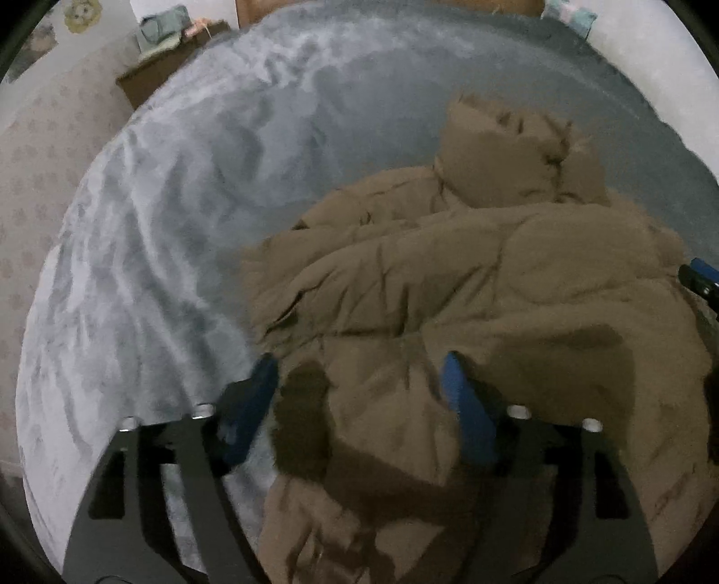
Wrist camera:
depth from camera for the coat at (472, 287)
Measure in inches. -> 4.6 in.
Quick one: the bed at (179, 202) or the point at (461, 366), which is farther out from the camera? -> The bed at (179, 202).
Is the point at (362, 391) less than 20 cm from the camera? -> Yes.
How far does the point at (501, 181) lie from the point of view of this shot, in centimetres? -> 14.7 cm.
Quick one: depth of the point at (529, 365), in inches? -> 3.8 in.
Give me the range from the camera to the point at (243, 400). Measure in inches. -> 3.0 in.
